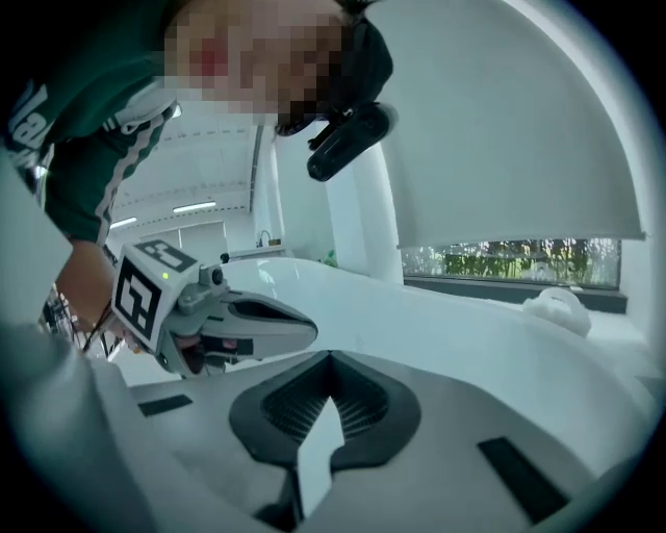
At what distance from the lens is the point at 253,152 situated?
200.3 centimetres

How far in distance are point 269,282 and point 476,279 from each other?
907 mm

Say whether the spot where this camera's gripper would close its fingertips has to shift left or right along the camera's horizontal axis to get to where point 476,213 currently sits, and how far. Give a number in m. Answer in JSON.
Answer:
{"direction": "right", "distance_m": 0.386}

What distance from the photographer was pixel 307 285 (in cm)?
68.7

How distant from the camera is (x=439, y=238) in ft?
1.404

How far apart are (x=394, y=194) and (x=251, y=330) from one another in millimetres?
622

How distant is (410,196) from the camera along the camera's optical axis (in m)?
0.488

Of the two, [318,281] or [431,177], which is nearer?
[431,177]

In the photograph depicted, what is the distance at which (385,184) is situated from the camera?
540 millimetres

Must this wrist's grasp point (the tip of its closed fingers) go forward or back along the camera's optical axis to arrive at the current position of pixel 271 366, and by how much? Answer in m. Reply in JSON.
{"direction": "back", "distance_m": 0.028}

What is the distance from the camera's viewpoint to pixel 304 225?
1.338 metres

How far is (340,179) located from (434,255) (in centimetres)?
53.7

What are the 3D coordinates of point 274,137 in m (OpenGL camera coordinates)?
(-0.781, 1.758, -1.659)

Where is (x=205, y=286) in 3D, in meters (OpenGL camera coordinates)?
(-0.146, -0.019, -0.152)

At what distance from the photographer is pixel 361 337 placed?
473 mm

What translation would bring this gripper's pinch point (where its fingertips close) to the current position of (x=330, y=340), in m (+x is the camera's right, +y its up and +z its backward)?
(-0.004, -0.240, -0.511)

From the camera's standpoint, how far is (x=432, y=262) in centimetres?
68.6

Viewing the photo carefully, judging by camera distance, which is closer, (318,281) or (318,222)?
(318,281)

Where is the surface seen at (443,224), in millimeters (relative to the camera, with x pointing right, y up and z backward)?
(334, 138, -408)

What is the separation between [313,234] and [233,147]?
2284mm

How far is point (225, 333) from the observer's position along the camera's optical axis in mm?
123

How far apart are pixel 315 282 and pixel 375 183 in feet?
1.477

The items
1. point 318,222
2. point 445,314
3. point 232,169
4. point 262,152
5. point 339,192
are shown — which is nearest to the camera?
point 445,314

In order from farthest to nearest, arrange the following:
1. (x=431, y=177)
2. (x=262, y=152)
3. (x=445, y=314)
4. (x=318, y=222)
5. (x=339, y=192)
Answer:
(x=262, y=152) → (x=318, y=222) → (x=339, y=192) → (x=431, y=177) → (x=445, y=314)

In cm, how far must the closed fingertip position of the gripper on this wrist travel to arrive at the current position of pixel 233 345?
9.2

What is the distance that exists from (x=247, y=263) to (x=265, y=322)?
769 mm

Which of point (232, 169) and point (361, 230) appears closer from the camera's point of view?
point (361, 230)
